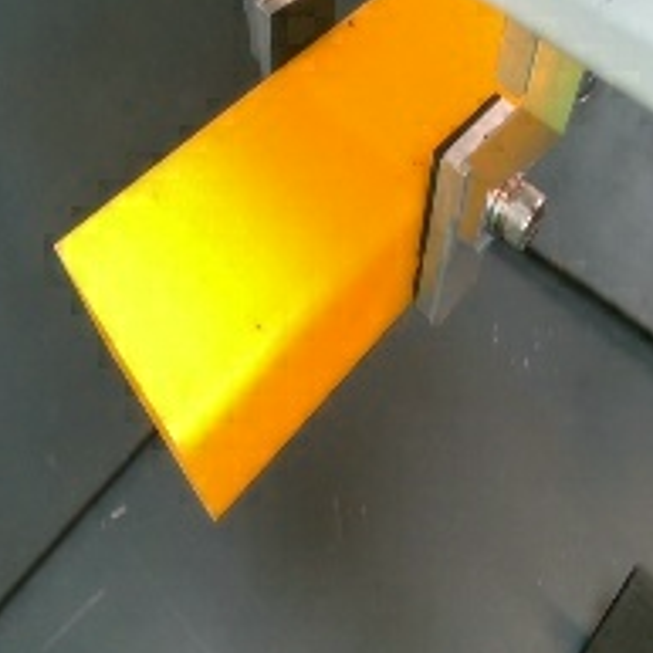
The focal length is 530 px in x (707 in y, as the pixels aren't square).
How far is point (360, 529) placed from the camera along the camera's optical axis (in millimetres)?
259

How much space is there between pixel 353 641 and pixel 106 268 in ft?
0.586

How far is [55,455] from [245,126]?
175mm

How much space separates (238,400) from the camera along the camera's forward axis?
10.3 cm

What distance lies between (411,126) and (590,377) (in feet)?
0.718

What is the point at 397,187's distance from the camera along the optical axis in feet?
0.403

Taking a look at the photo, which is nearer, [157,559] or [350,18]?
[350,18]

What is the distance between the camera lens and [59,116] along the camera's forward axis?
240 mm

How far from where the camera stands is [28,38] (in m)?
0.232

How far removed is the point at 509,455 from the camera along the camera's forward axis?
0.907ft

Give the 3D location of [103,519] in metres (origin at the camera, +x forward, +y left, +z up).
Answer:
(0.259, 0.109, -0.071)

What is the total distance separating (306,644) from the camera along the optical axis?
0.236m

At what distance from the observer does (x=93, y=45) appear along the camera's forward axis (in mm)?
247

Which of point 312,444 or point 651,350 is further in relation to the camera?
point 651,350

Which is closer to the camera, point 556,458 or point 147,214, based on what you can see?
point 147,214

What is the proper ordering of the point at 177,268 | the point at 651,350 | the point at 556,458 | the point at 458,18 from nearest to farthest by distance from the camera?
the point at 177,268 → the point at 458,18 → the point at 556,458 → the point at 651,350

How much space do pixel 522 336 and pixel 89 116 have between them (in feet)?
0.812

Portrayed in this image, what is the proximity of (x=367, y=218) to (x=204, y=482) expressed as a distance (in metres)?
0.055

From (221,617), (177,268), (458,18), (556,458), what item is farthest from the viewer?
(556,458)

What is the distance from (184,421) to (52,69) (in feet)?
0.648

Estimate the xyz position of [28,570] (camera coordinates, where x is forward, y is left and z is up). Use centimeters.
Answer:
(24.1, 13.6, -8.3)

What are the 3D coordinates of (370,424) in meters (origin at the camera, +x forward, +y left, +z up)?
(0.283, -0.023, -0.039)

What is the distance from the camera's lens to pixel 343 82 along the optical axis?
0.456 ft
